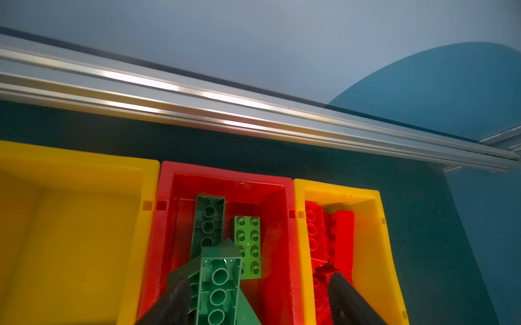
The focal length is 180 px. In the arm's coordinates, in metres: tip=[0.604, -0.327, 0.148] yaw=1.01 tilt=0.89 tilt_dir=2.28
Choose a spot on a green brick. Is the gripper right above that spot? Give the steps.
Green brick: pixel (220, 283)
Going straight down, the gripper lands at: (229, 272)
Offset right in the picture ≈ -0.007 m
Offset up in the picture ≈ -0.008 m
Picture right, in the arm's axes = (cos(yaw), sin(yaw)) = (cos(1.01), sin(1.01)) = (0.532, 0.847)
Picture up, in the arm's axes = (-sin(yaw), cos(yaw)) = (-0.847, 0.532)
Move = offset right · picture right + offset up · picture up = -0.007 · (0.532, 0.847) + (-0.008) · (-0.847, 0.532) = (0.003, -0.010) m
Goal = tip + move = (0.604, -0.327) + (0.003, -0.010) = (0.607, -0.337) m
Length of the move = √(0.003² + (-0.010)²) = 0.010 m
Lined up (within 0.02 m)? 0.010 < 0.02, so yes
